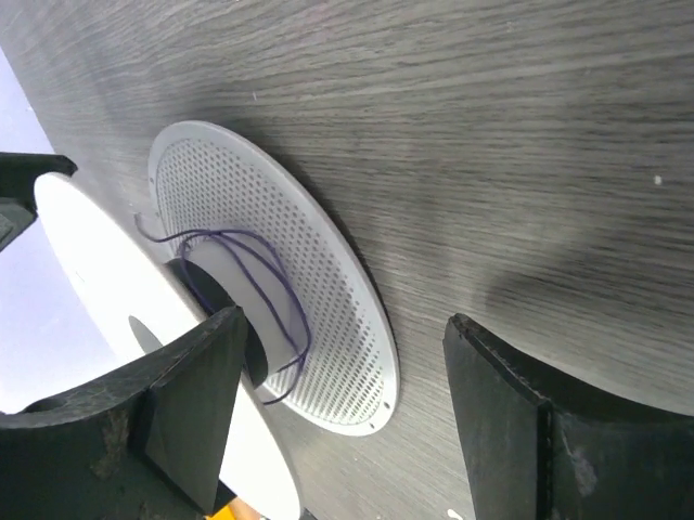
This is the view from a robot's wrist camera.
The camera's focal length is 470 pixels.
Operator: What's the straight distance from the surface at (454, 482) over to the surface at (230, 67) in mm? Answer in a sentence.
Robot: Between the surface at (454, 482) and the surface at (230, 67), the distance is 212 millimeters.
Operator: What's the straight distance from the surface at (104, 410) over to the surface at (560, 138) in mm? Answer in a sentence.
Robot: Between the surface at (104, 410) and the surface at (560, 138), the distance is 106 millimeters.
Operator: What's the straight distance from the surface at (484, 133) over to the surface at (399, 385) in mm? Answer in a sentence.
Robot: Between the surface at (484, 133) and the surface at (399, 385), the distance is 127 millimeters.
Operator: Which sits in front relative to the camera, the surface at (399, 385) or the surface at (104, 410)? Answer in a sentence.
Robot: The surface at (399, 385) and the surface at (104, 410) differ in depth, and the closer of them is the surface at (104, 410).
Operator: please estimate depth for the surface at (484, 133)
Use mm. Answer in a sentence.
Robot: The z-distance from the camera to the surface at (484, 133) is 121 millimeters.
Operator: Camera-to-surface at (560, 138) range in mm? Answer in a sentence.
Robot: The surface at (560, 138) appears at a camera distance of 107 millimeters.
Operator: What depth would a depth sensor at the camera report for the surface at (230, 67) in mm? Answer in a sentence.
Robot: The surface at (230, 67) sits 197 millimeters from the camera.
Operator: Depth reading at the surface at (454, 482) in mm? Answer in a sentence.
Robot: The camera is separated from the surface at (454, 482) by 218 millimeters.
